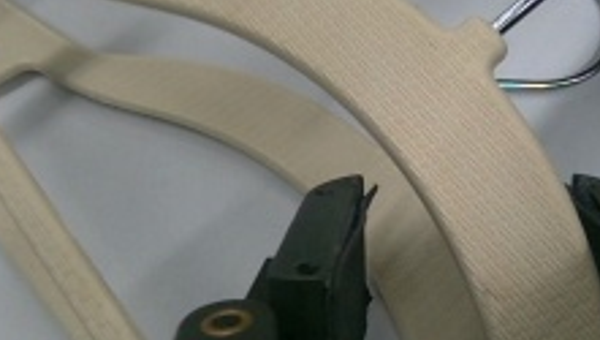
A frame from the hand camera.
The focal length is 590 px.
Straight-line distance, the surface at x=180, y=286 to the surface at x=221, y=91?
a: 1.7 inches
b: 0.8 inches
a
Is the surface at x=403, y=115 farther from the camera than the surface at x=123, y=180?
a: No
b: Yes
a
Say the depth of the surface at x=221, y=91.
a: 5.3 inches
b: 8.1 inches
a
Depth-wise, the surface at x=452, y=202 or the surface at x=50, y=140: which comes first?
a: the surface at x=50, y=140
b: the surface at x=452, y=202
b
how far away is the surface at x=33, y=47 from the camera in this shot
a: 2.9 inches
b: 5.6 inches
b
